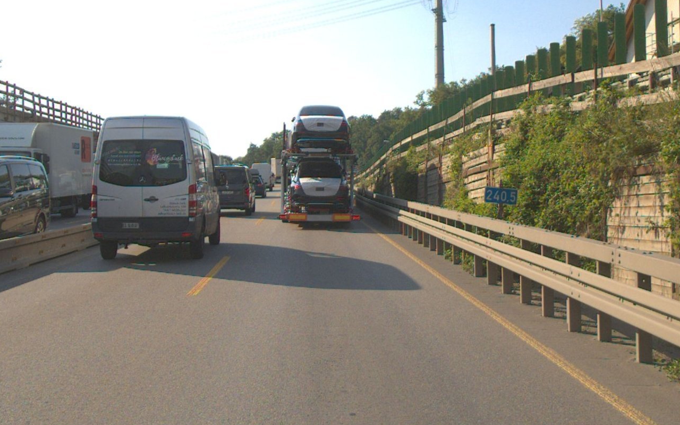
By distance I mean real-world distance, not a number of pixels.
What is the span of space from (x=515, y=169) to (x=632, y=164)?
4.37 meters

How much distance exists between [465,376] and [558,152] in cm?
806

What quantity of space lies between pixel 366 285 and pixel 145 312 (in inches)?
146

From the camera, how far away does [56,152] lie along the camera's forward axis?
3049 cm

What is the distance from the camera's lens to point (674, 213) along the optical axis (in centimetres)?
956

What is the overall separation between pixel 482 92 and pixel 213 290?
13.2 meters

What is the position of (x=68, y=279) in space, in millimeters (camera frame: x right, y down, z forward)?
(-4144, 972, 13094)

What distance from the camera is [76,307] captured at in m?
10.1

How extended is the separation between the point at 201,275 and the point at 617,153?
6.52 m

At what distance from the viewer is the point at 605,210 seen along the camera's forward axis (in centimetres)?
1191

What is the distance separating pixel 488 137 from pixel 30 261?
32.5 ft

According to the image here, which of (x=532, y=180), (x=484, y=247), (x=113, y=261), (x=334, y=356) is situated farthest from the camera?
(x=113, y=261)

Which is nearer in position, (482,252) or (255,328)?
(255,328)

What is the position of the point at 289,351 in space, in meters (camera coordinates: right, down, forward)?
(-0.45, 1.18, 7.66)

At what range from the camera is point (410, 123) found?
33.7 metres

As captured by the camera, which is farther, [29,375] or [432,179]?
[432,179]

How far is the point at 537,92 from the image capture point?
52.5 feet

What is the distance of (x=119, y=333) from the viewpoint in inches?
331

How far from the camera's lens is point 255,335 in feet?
27.7

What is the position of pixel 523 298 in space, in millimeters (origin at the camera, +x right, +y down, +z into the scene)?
(2388, 1062, 11250)

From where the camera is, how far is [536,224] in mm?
12009

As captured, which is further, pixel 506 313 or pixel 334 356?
pixel 506 313

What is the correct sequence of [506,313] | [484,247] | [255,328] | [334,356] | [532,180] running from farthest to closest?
[532,180] → [484,247] → [506,313] → [255,328] → [334,356]
